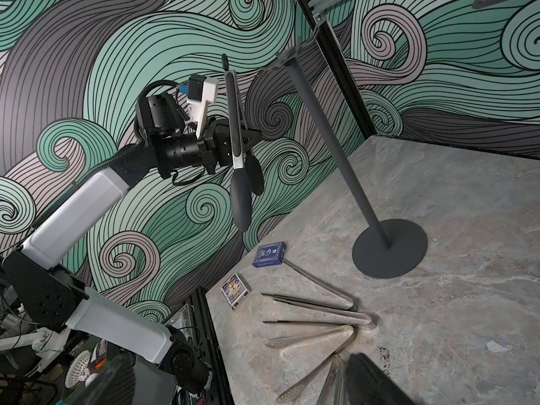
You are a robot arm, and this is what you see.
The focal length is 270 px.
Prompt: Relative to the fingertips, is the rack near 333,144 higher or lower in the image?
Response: Higher

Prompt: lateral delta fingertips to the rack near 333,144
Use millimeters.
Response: 158 to the right

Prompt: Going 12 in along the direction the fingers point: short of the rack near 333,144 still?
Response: Yes

